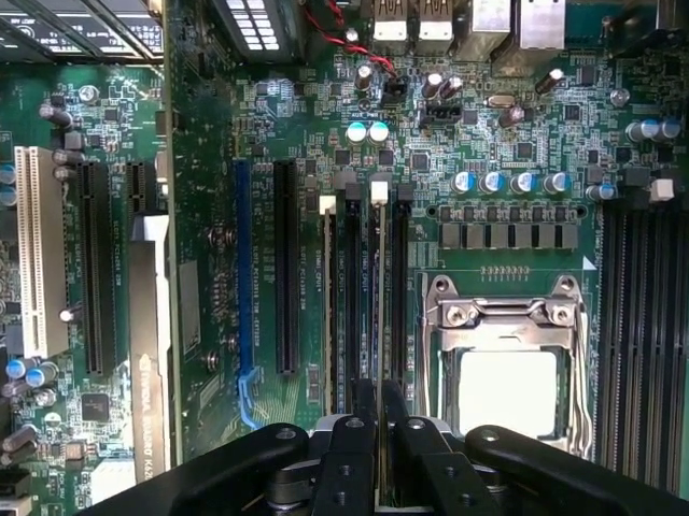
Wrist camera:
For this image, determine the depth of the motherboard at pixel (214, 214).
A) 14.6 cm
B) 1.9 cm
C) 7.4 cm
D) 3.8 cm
A)
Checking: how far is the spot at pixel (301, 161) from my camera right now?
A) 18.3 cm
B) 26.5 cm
A)
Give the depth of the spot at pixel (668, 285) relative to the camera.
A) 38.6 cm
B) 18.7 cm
B)
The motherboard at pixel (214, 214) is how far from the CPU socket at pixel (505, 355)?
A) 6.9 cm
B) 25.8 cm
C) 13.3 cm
C)
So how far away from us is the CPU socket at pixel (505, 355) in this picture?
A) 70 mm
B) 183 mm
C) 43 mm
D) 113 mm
B)
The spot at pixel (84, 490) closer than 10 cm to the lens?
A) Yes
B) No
B)
